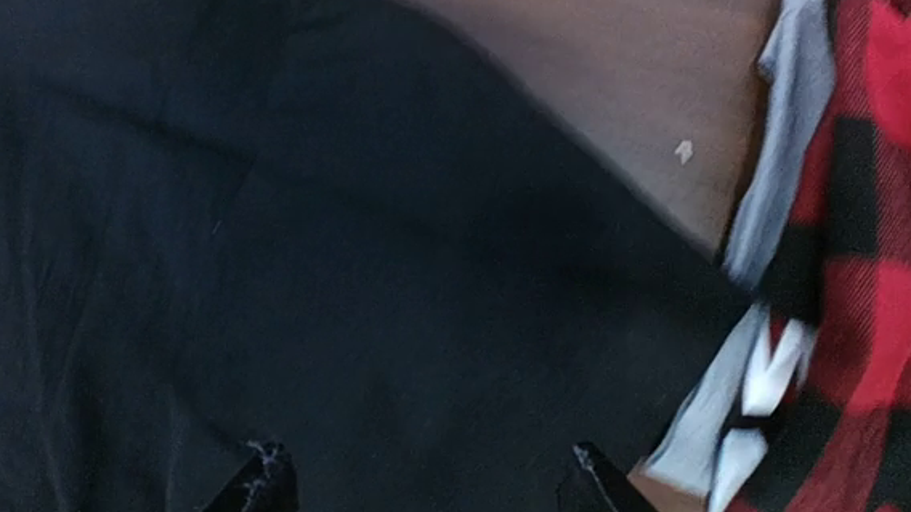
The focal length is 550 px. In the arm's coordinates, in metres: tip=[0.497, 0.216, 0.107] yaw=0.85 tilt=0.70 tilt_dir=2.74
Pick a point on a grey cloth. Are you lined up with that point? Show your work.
Grey cloth: pixel (797, 63)
Where the gripper would land, going straight down: (487, 410)
Error right in the picture ≈ 0.113 m
Error up in the picture ≈ 0.103 m
Picture right, in the arm's axes = (cos(yaw), sin(yaw)) = (cos(0.85), sin(0.85)) = (0.660, 0.751)
Picture up, in the arm's axes = (-sin(yaw), cos(yaw)) = (-0.751, 0.660)
Move = error right × picture right + error up × picture up = 0.113 × (0.660, 0.751) + 0.103 × (-0.751, 0.660) = (-0.003, 0.153) m
Goal = tip + move = (0.497, 0.216) + (-0.003, 0.153) = (0.494, 0.369) m
Length of the move = √((-0.003)² + 0.153²) = 0.153 m
Lined up (within 0.02 m)? 0.153 ≥ 0.02, so no
